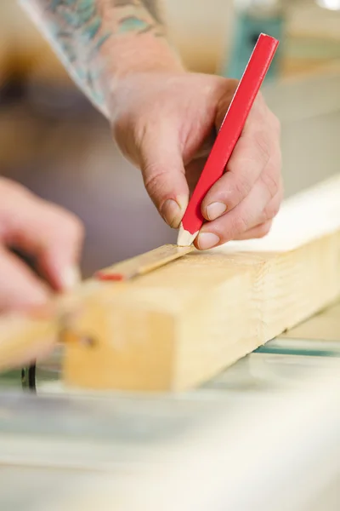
measured depth of the red carpenter pencil: 0.80 m
distant one of the spot at pixel column 222, row 186, the spot at pixel column 48, row 366: the spot at pixel column 222, row 186
camera-to-spot at pixel column 59, row 35 distance: 1.09 m
estimated depth of the spot at pixel column 223, row 408: 0.59 m
the red carpenter pencil at column 229, row 134 distance from the spot at pixel column 48, row 366: 0.25 m
the spot at pixel column 222, row 186 to the spot at pixel column 223, row 408 dist: 0.22 m
